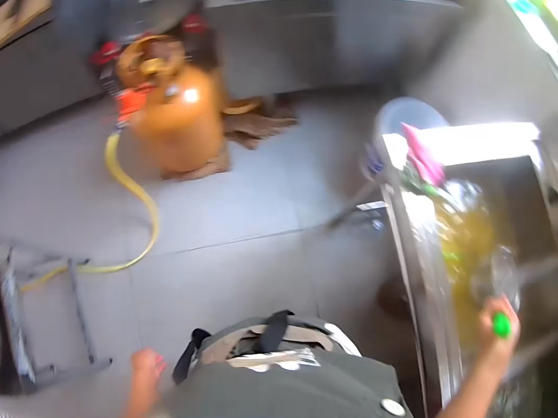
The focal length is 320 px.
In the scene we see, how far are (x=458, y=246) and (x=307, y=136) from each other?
0.94 metres

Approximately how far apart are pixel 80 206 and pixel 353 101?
1.54 m

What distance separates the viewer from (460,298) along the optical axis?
67.1 centimetres

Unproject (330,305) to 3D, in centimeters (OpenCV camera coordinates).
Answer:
(21.8, 40.6, 129.3)

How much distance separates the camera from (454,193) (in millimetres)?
782

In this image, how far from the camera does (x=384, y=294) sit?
1266mm

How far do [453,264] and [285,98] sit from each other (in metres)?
1.05

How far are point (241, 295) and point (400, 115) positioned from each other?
3.151 ft

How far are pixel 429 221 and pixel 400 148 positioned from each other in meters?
0.17

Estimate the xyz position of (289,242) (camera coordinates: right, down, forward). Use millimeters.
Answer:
(44, 142, 1332)

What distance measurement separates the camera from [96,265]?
4.076 feet

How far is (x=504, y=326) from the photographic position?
0.34 metres

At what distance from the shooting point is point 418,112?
1.12m

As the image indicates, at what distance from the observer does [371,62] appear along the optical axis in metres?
1.56

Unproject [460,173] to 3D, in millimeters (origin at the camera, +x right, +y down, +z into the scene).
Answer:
(500, -102, 776)

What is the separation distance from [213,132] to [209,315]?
75.5 cm

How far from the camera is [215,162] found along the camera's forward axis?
4.379 ft

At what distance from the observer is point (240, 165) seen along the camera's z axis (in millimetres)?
1402
